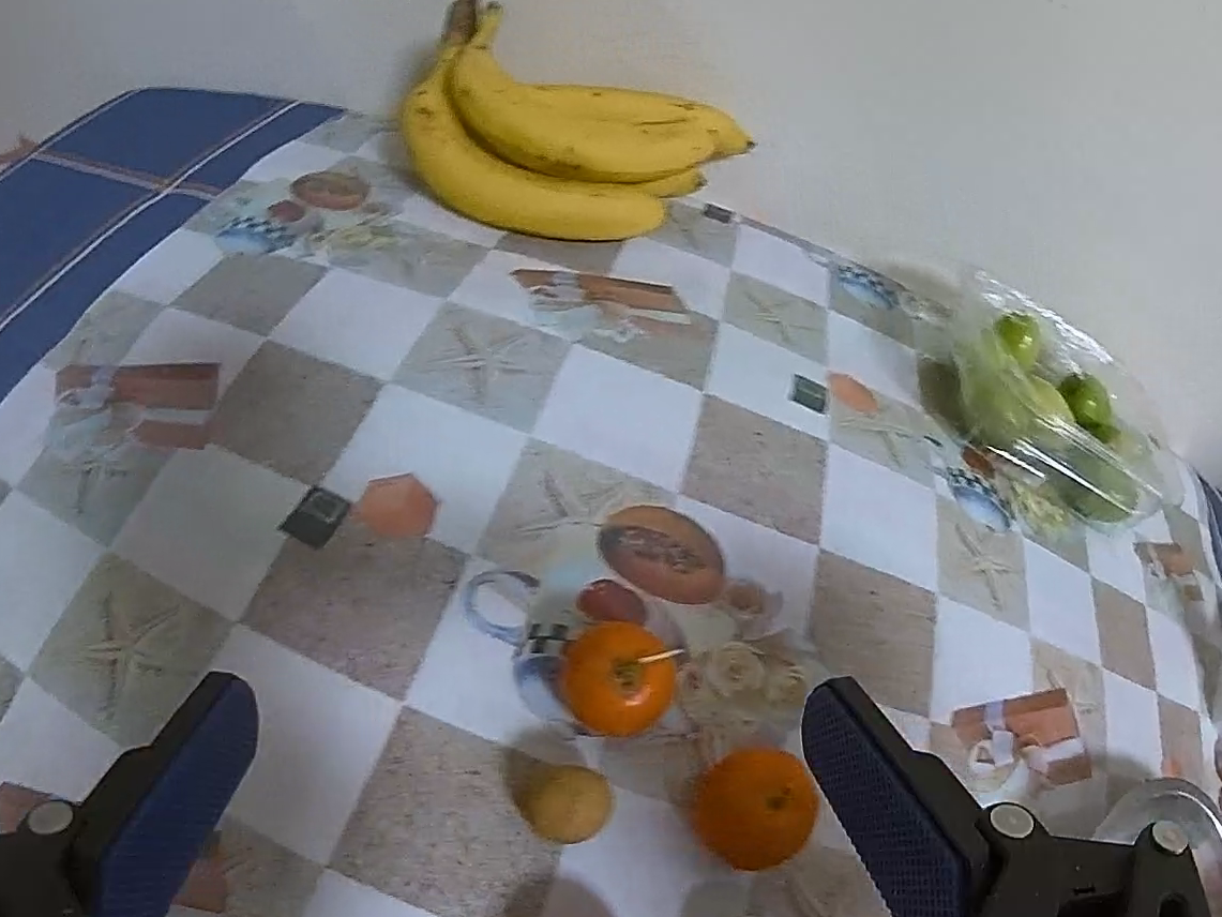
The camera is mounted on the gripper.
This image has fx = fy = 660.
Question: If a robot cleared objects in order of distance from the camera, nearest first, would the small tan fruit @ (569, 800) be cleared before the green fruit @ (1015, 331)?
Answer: Yes

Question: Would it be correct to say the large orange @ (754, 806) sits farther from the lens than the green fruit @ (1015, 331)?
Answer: No

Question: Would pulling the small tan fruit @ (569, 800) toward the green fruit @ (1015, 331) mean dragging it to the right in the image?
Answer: Yes

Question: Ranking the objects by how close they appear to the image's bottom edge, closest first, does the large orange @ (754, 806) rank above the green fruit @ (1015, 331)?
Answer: Yes

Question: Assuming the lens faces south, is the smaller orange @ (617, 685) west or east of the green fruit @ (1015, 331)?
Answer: East

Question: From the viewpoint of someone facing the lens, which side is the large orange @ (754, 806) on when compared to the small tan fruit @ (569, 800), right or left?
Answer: Left

